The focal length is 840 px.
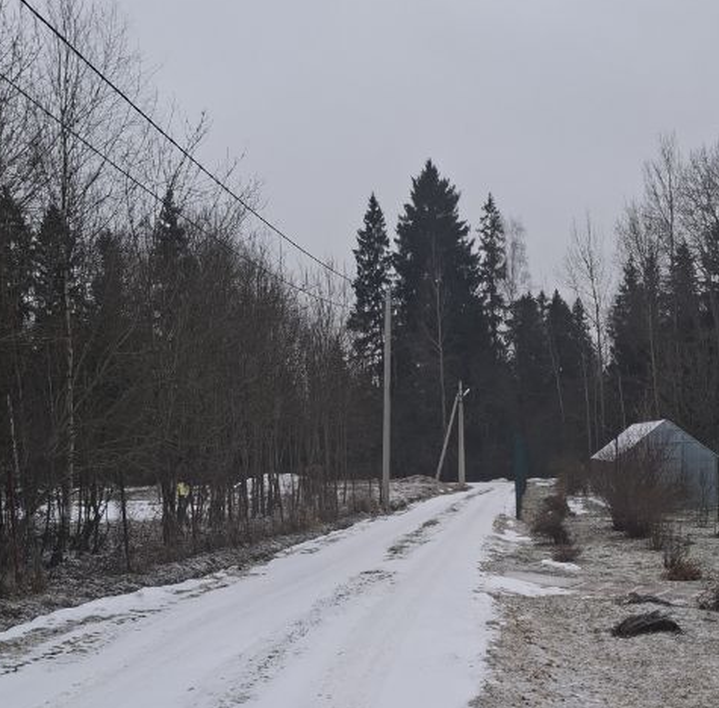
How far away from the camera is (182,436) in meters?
15.2

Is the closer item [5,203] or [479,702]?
[479,702]

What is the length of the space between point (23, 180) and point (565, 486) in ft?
89.3

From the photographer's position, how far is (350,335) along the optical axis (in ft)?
110

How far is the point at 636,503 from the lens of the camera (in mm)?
16882

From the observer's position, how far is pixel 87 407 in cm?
1197

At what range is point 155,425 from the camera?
13994mm

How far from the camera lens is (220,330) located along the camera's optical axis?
1642cm

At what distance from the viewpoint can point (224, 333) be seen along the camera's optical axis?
55.4 ft

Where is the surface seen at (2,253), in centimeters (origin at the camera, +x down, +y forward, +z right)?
(-119, 1048, -425)

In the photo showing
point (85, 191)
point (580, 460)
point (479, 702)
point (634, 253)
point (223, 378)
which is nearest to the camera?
point (479, 702)

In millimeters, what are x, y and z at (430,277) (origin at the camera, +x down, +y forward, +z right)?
(-5395, 59367, 5081)

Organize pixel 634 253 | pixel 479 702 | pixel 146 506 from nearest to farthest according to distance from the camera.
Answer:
pixel 479 702, pixel 146 506, pixel 634 253

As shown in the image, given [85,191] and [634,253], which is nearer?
[85,191]

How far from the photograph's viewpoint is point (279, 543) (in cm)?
1683

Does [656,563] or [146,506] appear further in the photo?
[146,506]

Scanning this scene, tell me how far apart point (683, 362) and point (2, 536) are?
3144 cm

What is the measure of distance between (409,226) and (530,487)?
26.0m

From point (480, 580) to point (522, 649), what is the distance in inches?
153

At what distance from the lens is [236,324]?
17.9m

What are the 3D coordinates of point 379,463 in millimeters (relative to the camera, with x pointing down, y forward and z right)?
(6506, 49489, 1195)

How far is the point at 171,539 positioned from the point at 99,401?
345 cm

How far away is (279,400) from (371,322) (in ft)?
126
